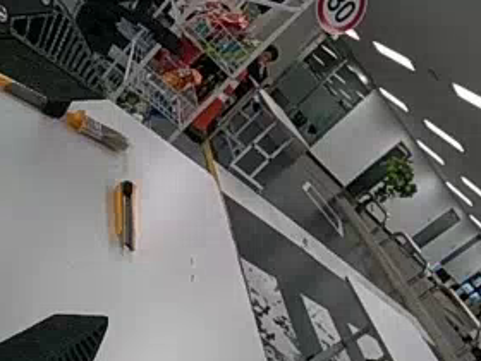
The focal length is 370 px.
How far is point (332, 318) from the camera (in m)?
3.119
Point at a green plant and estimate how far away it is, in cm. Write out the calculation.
Location: (397, 186)
Edges: (388, 159), (396, 196)
Span in the image = sqrt((396 - 388)**2 + (196 - 159)**2) = 38 px
True span ~ 68.7 cm
Distance from the camera = focal length * true span / span in the image = 370 * 68.7 / 38 = 668.9 cm
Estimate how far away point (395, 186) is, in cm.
659.1
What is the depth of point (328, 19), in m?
3.250
